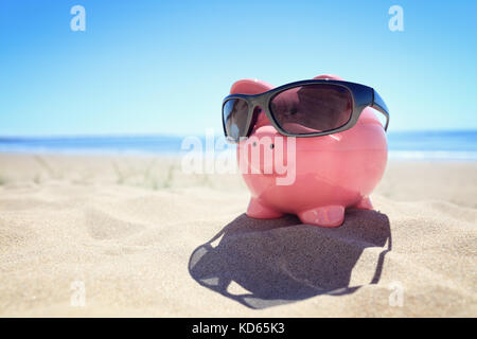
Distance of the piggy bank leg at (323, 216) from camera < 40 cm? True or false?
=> True
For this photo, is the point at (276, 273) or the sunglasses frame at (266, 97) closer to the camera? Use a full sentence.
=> From the camera's viewpoint, the closer of the point at (276, 273) and the sunglasses frame at (266, 97) is the point at (276, 273).
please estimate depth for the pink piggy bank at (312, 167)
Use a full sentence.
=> The range from the camera to the pink piggy bank at (312, 167) is 30.2 cm.
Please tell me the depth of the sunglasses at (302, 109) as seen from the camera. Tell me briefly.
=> The sunglasses at (302, 109) sit 30.5 cm from the camera.
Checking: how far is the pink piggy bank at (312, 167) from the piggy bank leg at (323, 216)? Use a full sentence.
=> In the real scene, the pink piggy bank at (312, 167) and the piggy bank leg at (323, 216) are separated by 5.2 cm, point to point.
